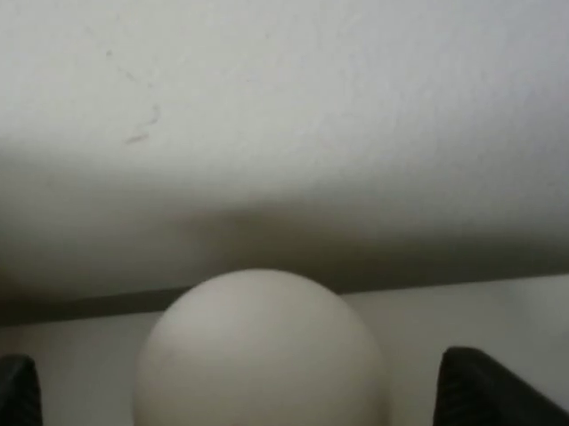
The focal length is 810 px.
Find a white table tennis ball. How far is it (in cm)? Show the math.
Position in the image: (260, 400)
Endpoints: (134, 389), (386, 389)
Size in pixels = 386 − 134 = 252 px
Actual size ≈ 3.7 cm
Depth = focal length × actual size / size in pixels = 810 × 3.7 / 252 = 11.9 cm
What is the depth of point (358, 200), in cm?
12.5
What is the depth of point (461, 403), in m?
0.107
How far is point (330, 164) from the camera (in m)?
0.116
